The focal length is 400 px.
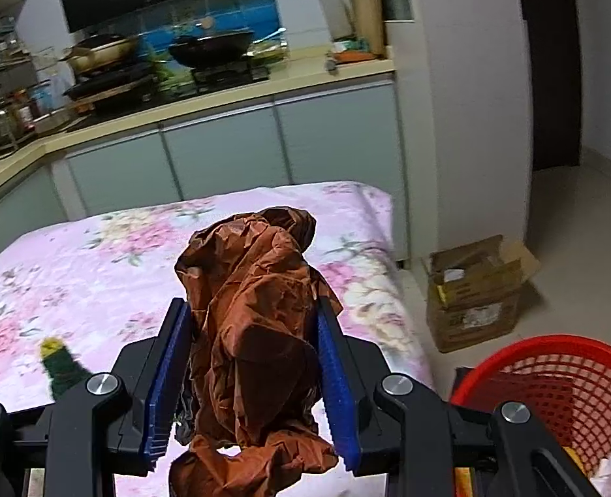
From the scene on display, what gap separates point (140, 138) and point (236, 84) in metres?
0.35

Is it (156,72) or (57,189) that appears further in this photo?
(156,72)

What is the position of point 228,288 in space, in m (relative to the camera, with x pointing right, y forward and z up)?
(-0.022, 0.115, -0.012)

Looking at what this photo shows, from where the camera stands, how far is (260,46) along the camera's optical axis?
60.16 inches

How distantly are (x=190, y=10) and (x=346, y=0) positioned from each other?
659 millimetres

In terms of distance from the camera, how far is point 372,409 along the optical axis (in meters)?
0.08

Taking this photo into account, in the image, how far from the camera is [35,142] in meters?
1.22

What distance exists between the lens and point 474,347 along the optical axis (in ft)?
3.75

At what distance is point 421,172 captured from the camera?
115.5 centimetres

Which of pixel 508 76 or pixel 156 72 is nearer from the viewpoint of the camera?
pixel 508 76

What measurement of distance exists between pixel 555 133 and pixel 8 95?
2749mm

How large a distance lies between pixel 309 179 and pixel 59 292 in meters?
0.93

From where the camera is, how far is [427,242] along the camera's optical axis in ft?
4.05

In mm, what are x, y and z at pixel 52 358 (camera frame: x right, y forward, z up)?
(-216, 292, -102)

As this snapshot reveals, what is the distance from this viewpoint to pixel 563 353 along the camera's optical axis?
0.30 m

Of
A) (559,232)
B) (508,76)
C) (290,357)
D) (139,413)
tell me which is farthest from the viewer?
(559,232)

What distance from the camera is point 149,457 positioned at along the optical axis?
2.45 inches

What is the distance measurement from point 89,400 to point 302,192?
1.862 ft

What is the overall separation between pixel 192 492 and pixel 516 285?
1.16m

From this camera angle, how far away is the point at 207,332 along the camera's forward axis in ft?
0.37

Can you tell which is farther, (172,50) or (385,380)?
(172,50)

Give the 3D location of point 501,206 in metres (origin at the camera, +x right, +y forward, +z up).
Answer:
(0.589, 1.093, 0.113)

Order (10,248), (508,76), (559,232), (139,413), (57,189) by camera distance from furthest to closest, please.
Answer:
(559,232) > (57,189) > (508,76) > (10,248) > (139,413)
